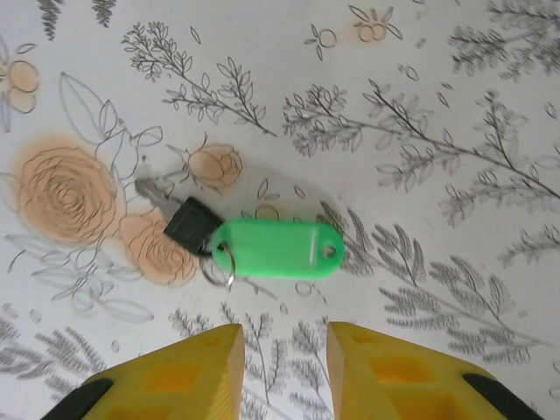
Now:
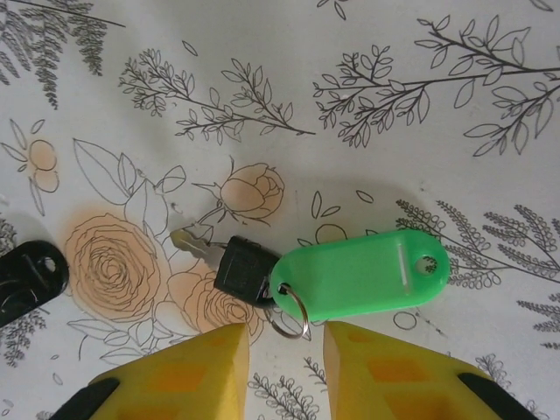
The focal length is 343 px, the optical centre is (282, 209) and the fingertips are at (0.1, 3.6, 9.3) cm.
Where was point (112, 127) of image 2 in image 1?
[105, 75]
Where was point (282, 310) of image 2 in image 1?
[215, 263]
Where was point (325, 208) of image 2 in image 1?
[268, 193]
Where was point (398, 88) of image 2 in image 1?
[344, 123]
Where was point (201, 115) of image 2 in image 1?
[190, 93]
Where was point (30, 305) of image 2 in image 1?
out of view
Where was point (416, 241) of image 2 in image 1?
[327, 233]
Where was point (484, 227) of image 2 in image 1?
[372, 234]
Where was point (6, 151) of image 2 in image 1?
out of view
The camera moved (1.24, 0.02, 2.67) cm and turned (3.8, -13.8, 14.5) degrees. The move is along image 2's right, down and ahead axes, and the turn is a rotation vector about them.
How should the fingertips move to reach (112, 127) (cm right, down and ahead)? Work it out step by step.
Same point in image 1: (105, 75)
Lens distortion: small
With the camera's turn undone = (105, 75) rotated by (-3.8, 13.8, -14.5) degrees = (180, 145)
Parallax in x = 180 - 112 = 68 px
Pixels from centre = 180 - 282 = -102 px
Depth = (focal length × move right - pixels from centre × move ahead) / parallax = (343 × 1.24 - (-102) × 2.67) / 68 = (425.32 - (-272.34)) / 68 = 697.66 / 68 = 10.3 cm
Right of the camera = (x - centre x) × depth / focal length = (112 - 282) × 10.3 / 343 = -5.1 cm
Down from the camera = (y - centre y) × depth / focal length = (127 - 209) × 10.3 / 343 = -2.5 cm
From the fingertips = (right, down, depth) - fingertips = (-5.1, -2.5, 10.3) - (0.1, 3.6, 9.3) = (-5.2, -6.1, 1.0) cm
Would closing now pinch that exact spot? no
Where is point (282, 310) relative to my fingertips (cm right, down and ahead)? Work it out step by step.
Same point in image 1: (215, 263)
Lens distortion: small
With the camera's turn undone = (215, 263) rotated by (-3.8, 13.8, -14.5) degrees = (316, 290)
Parallax in x = 316 - 282 = 34 px
Pixels from centre = 316 - 282 = 34 px
Depth = (focal length × move right - pixels from centre × move ahead) / parallax = (343 × 1.24 - 34 × 2.67) / 34 = (425.32 - 90.78) / 34 = 334.54 / 34 = 9.8 cm
Right of the camera = (x - centre x) × depth / focal length = (282 - 282) × 9.8 / 343 = 0.0 cm
Down from the camera = (y - centre y) × depth / focal length = (310 - 209) × 9.8 / 343 = 2.9 cm
From the fingertips = (right, down, depth) - fingertips = (0.0, 2.9, 9.8) - (0.1, 3.6, 9.3) = (-0.1, -0.7, 0.5) cm
Would closing now pinch that exact spot? maybe
